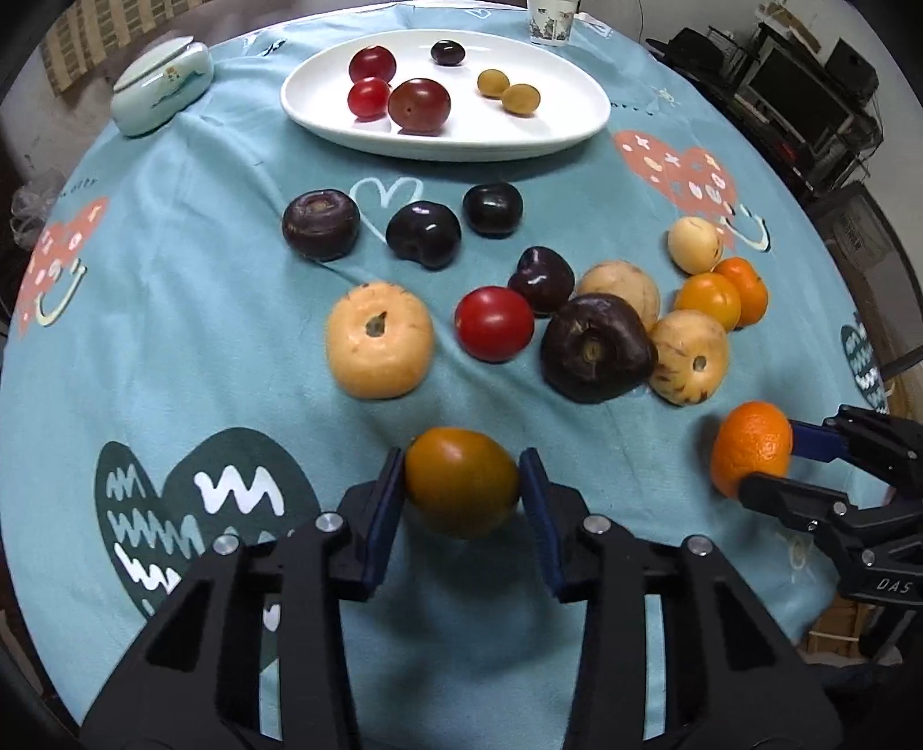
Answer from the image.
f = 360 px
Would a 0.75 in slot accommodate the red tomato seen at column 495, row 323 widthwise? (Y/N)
N
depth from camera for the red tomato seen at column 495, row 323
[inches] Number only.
5.4
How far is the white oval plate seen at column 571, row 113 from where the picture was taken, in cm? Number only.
22.2
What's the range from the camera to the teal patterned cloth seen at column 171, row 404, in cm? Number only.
12.6
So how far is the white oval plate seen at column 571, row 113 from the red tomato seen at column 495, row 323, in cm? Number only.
21.8
